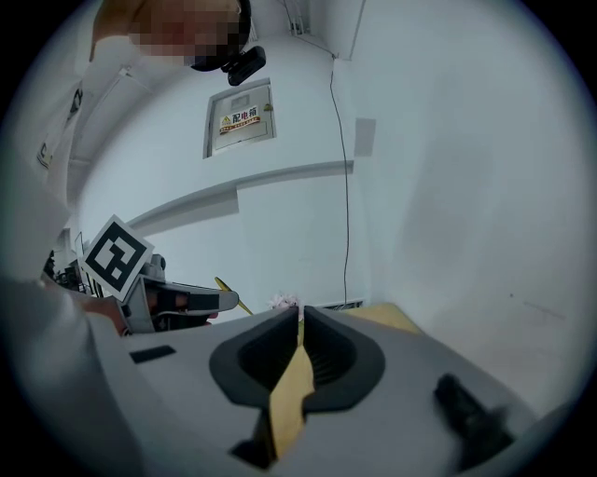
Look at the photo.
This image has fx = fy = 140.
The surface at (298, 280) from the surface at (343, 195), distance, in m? 0.540
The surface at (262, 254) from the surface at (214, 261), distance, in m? 0.430
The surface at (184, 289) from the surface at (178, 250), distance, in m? 1.176
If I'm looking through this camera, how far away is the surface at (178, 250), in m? 0.937
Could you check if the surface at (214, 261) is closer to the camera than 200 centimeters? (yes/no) Yes
